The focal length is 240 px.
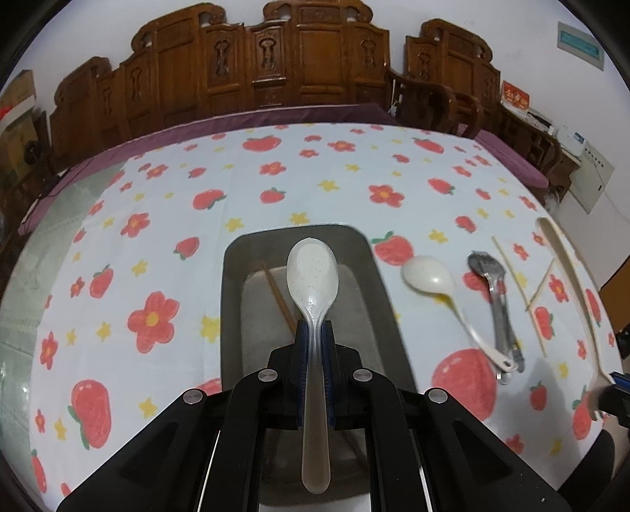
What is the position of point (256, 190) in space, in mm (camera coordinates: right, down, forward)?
(-85, -113, 333)

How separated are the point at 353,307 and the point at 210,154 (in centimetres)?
41.0

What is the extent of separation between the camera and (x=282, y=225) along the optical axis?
0.945 ft

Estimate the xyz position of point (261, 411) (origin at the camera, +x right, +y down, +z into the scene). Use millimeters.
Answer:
(-17, 45, 66)

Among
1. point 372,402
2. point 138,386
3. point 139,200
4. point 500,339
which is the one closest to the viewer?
point 372,402

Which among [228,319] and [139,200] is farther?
[139,200]

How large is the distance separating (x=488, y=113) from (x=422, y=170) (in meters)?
1.307

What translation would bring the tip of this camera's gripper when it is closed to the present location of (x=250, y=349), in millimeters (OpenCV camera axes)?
(-55, 35, 64)

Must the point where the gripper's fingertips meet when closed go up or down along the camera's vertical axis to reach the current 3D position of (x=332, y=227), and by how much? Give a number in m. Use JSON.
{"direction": "up", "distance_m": 0.070}

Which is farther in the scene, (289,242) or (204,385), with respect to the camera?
(289,242)

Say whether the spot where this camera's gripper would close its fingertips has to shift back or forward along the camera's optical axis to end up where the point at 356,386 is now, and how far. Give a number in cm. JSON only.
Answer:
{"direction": "back", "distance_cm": 5.6}

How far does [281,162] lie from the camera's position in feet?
1.258

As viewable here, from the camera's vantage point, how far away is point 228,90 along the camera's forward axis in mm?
859

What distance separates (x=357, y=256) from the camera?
223 mm

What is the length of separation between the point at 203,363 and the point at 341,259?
0.166 meters

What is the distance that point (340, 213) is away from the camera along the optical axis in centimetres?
30.5

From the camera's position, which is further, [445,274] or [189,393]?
[445,274]

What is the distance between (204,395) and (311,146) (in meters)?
0.456

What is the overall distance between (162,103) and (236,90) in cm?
39.4

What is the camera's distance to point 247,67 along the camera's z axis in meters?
0.806

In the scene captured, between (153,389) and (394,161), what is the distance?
1.605 ft

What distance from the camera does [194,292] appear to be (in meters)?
0.229

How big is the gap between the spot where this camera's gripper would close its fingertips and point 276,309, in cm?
9.4

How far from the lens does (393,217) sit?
30.3cm

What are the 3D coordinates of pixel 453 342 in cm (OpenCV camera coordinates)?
(13.5, 7.2, 20.0)

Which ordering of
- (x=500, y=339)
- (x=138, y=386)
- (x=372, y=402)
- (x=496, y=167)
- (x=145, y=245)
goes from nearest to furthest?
(x=372, y=402), (x=138, y=386), (x=500, y=339), (x=145, y=245), (x=496, y=167)

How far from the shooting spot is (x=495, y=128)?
1.025m
